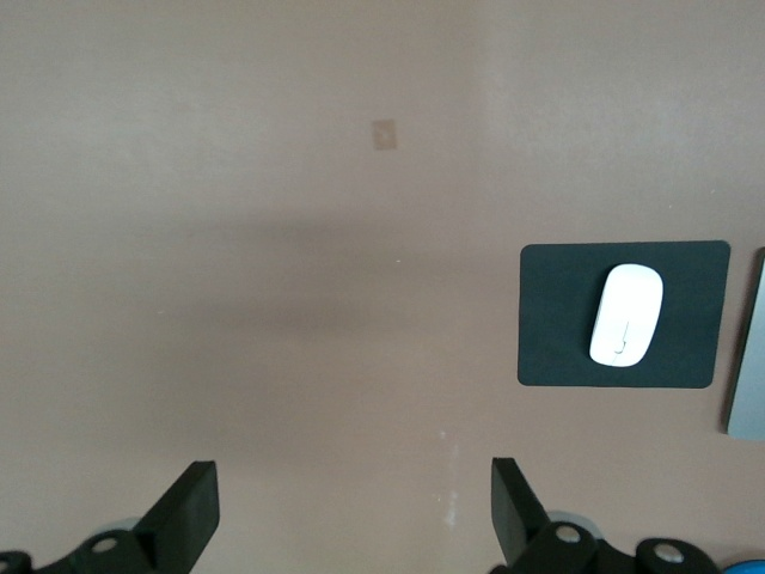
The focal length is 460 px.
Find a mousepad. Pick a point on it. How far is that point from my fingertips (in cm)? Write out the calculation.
Where the fingertips would meet: pixel (357, 467), depth ≈ 16.4 cm
Mousepad: pixel (562, 275), depth ≈ 49.3 cm
Ahead = object depth − fingertip depth = 49.3 − 16.4 = 32.9 cm
Right of the fingertips ≈ 19.8 cm
Down from the fingertips ≈ -8.0 cm
Straight-line distance = √(ahead² + right² + down²) = √(32.9² + 19.8² + (-8.0)²) = 39.2 cm
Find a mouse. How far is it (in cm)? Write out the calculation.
Pixel: (634, 292)
Edge pixels: (615, 366), (640, 264)
Size in the image = √((640 − 615)² + (366 − 264)²) = 105 px
True size ≈ 11.3 cm
Distance = focal length × true size / size in the image = 460 × 11.3 / 105 = 49.5 cm
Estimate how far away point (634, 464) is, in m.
0.541
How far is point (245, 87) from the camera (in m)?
0.484
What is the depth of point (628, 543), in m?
0.569
